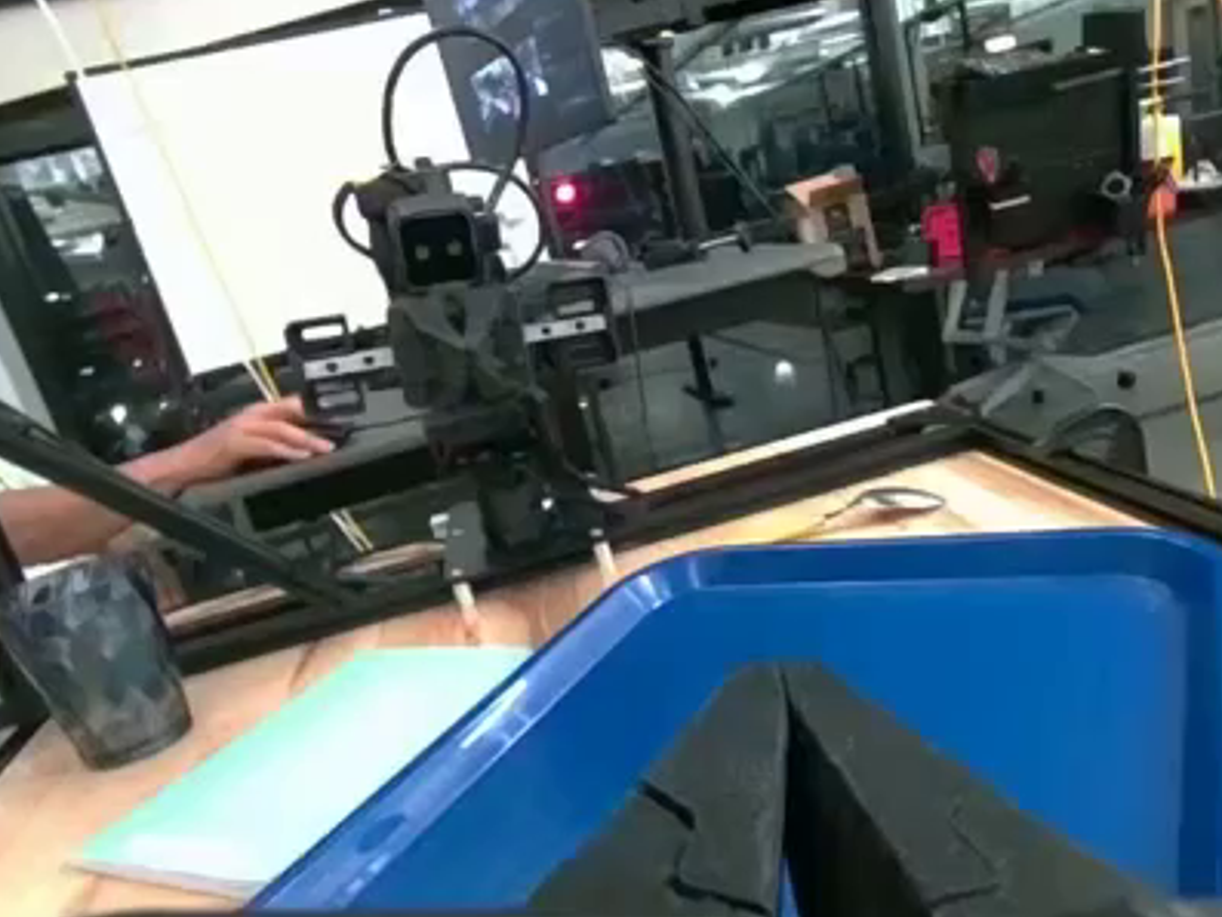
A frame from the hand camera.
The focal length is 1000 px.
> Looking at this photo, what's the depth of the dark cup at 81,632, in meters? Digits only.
0.567
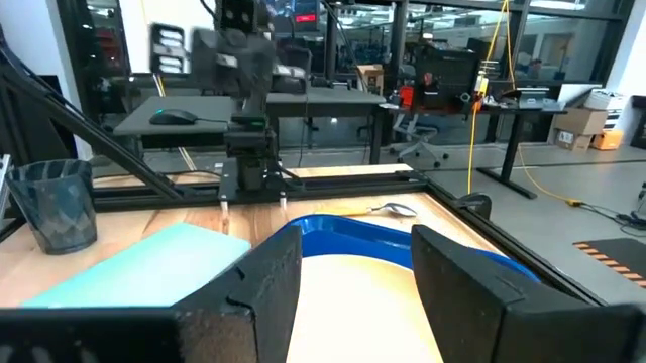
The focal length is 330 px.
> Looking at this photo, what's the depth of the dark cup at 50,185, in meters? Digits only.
0.403
